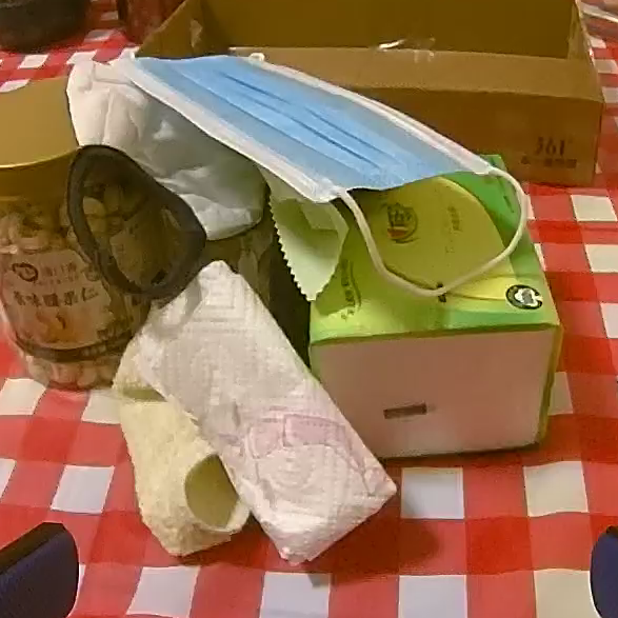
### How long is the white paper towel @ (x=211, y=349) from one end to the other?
~12.0 cm

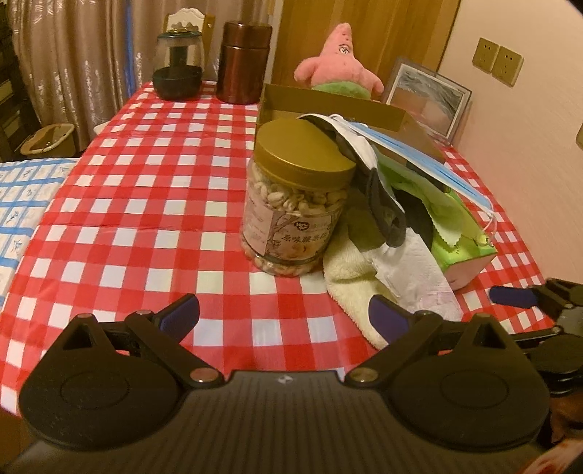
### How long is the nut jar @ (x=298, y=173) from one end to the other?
~15.8 cm

